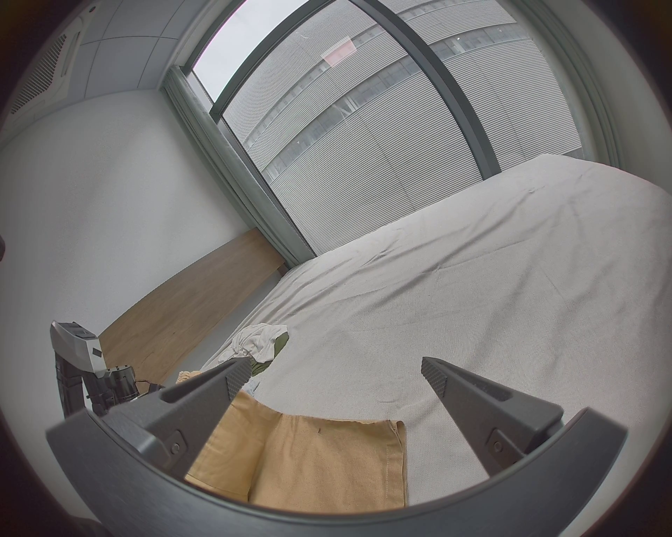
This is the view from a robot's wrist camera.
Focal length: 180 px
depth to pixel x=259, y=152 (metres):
1.247
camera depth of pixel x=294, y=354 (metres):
0.474
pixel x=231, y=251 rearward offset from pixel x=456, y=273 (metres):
0.839
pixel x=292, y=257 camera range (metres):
1.487
